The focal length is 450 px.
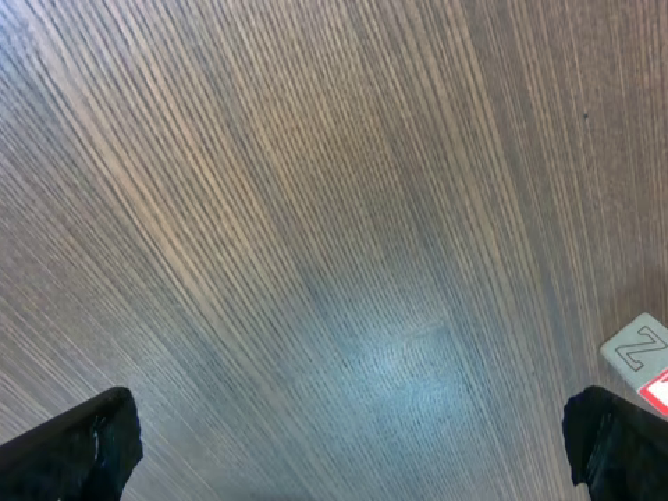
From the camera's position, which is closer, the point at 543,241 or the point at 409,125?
the point at 409,125

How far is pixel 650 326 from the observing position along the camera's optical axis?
0.207m

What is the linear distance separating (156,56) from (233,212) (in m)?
0.058

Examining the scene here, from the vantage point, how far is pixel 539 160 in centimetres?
17.4

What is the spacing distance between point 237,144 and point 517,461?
0.234 meters

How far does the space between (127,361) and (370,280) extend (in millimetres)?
112

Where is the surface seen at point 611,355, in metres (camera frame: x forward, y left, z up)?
(0.215, -0.138, -0.052)

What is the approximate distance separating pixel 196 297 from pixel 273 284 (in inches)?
1.25

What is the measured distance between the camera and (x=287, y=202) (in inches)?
6.88

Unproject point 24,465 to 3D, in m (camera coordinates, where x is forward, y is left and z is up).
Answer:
(0.067, 0.044, -0.031)

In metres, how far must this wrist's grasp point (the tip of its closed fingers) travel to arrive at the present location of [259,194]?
0.101

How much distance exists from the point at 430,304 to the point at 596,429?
0.385 feet

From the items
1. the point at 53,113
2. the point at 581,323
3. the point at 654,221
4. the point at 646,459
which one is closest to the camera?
the point at 646,459

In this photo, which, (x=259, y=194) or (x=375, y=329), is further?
(x=375, y=329)

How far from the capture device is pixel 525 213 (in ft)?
0.605

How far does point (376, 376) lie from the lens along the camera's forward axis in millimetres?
218

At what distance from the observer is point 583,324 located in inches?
8.43

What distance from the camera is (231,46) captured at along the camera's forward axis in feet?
0.490

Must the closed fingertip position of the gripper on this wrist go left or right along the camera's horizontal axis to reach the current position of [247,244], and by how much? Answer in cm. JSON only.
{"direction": "left", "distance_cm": 3.9}

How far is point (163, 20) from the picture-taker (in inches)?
5.70

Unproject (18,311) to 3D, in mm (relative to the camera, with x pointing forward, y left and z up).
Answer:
(187, 126, -24)

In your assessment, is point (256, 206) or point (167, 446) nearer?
point (256, 206)

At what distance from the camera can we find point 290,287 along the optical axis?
7.54 inches

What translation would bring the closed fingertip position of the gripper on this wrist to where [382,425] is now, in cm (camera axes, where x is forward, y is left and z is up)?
(13.8, -2.0, -5.7)

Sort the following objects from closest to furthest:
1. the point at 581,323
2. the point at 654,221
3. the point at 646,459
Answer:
the point at 646,459, the point at 654,221, the point at 581,323

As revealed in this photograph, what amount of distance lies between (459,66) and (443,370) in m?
0.140

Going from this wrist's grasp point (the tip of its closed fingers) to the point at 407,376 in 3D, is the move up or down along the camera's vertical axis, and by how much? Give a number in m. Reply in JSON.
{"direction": "down", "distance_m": 0.028}
